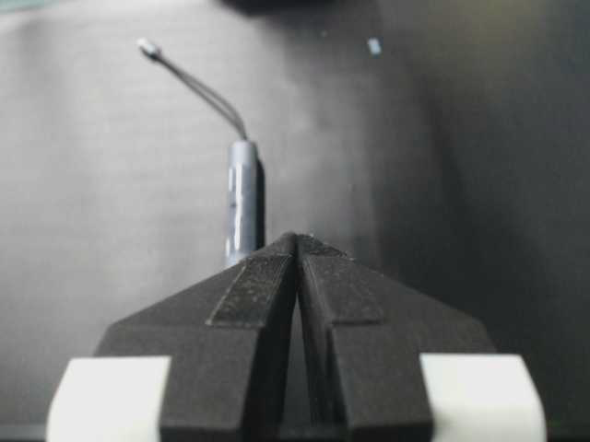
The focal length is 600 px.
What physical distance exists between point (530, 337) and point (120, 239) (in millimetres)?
291

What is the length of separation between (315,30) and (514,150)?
0.227 metres

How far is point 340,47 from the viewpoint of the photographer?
562 millimetres

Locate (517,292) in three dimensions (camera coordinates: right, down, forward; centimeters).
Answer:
(15.0, 4.2, 39.7)

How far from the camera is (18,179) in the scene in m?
0.487

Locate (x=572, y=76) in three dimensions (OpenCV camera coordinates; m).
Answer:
(0.245, -0.133, 0.520)

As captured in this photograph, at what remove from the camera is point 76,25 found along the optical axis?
1.998 ft

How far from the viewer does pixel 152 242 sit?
44.0cm

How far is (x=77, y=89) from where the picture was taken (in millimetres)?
549

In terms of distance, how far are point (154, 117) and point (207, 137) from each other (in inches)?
2.22

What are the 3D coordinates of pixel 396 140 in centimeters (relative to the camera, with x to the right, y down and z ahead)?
(8.6, -7.2, 48.6)

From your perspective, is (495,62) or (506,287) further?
(495,62)

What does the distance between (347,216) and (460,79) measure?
183 mm

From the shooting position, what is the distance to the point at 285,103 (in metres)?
0.520

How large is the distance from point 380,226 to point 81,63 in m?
0.336

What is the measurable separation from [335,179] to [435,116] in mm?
108

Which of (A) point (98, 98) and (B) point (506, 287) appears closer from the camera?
(B) point (506, 287)

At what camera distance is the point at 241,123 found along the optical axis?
0.508 m

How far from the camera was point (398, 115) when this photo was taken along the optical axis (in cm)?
50.3

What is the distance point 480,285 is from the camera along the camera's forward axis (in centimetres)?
40.2
